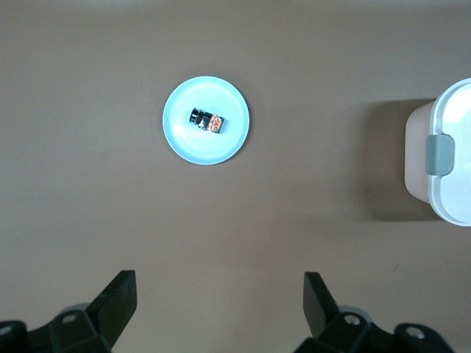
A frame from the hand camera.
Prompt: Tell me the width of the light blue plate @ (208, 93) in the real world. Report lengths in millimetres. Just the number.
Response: 186

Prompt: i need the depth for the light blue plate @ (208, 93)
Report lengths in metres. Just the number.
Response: 0.610

